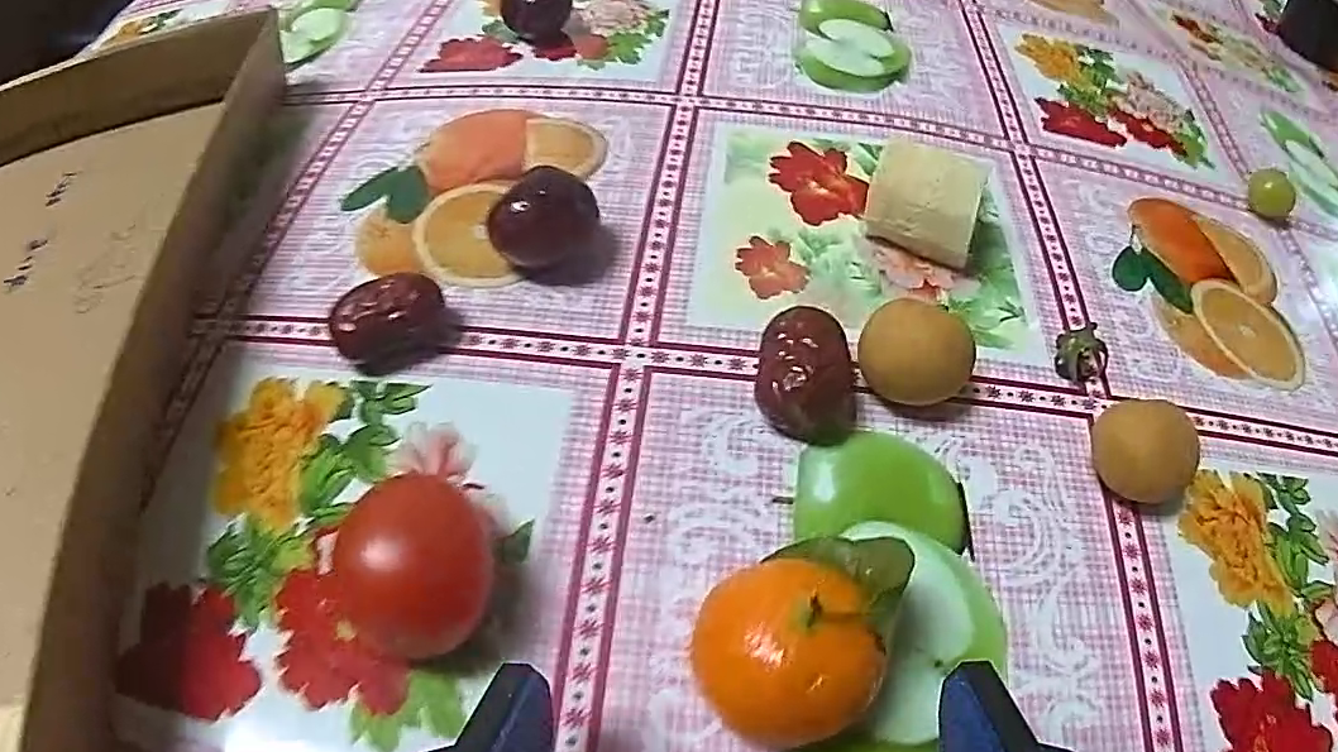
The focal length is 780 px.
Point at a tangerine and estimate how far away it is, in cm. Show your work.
Pixel: (785, 647)
Edge pixels: (756, 565), (817, 741)
Apparent span = sqrt((817 - 756)**2 + (741 - 565)**2) = 186 px
Physical span ~ 3.2 cm
Distance = focal length * physical span / apparent span = 780 * 3.2 / 186 = 13.4 cm
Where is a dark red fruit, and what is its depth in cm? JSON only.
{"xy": [546, 219], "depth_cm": 18.8}
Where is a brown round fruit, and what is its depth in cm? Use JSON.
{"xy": [1145, 441], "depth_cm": 16.6}
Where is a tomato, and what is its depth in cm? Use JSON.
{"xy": [414, 550], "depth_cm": 12.8}
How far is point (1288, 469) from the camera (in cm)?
19.0
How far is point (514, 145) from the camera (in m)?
0.23
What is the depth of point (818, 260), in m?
0.21
